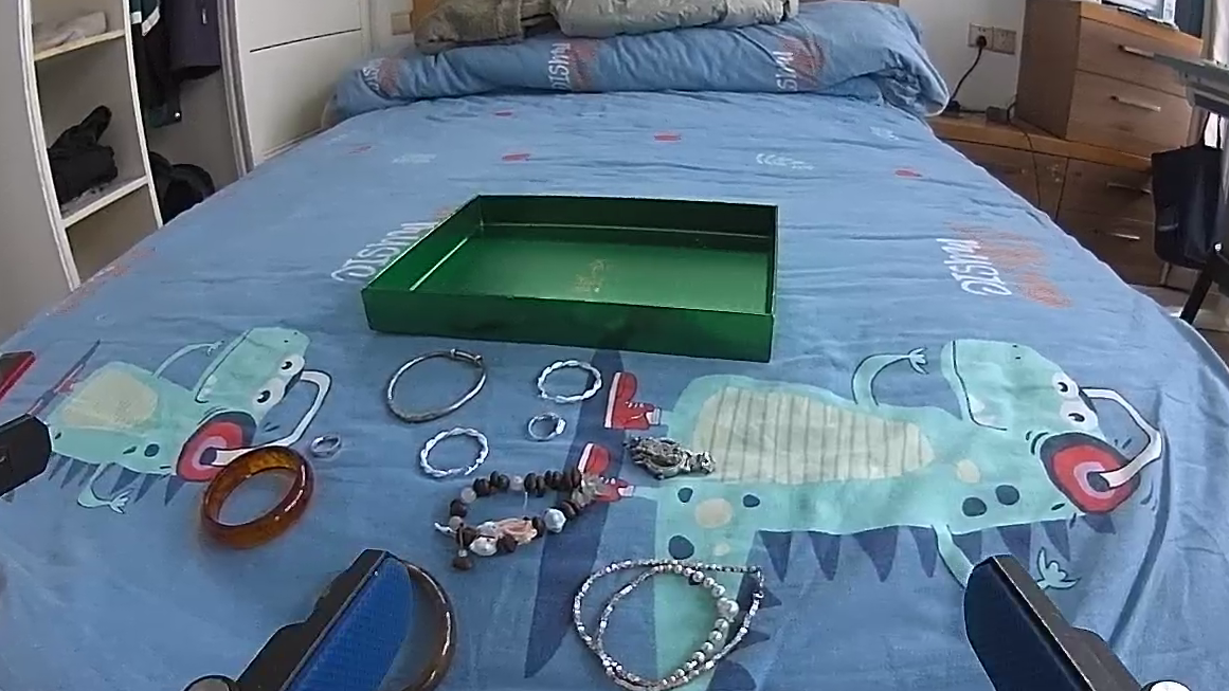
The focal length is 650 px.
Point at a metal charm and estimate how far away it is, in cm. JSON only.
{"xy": [667, 459], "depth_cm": 34.5}
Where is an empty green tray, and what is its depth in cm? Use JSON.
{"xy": [566, 326], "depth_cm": 43.0}
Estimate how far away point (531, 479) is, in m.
0.323
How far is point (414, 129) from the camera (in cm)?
116.9
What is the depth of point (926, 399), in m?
0.388
